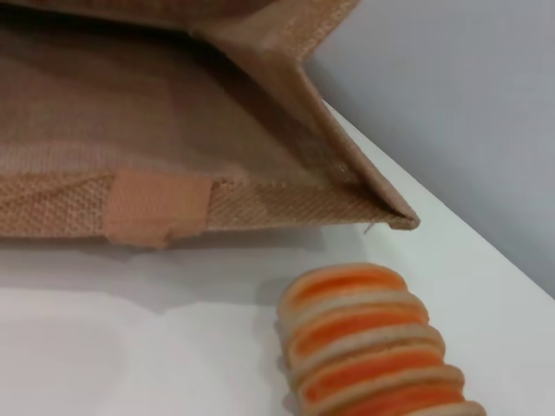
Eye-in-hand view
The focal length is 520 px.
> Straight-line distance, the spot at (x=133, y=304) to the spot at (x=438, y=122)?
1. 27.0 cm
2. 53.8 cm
1
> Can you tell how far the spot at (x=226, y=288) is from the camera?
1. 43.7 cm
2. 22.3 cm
2
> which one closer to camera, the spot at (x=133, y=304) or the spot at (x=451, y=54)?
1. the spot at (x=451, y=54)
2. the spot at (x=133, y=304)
2
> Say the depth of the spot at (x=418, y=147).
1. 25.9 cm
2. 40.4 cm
2
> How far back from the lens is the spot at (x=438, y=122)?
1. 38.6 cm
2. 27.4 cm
1
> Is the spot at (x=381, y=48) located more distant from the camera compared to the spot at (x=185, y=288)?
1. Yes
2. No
1
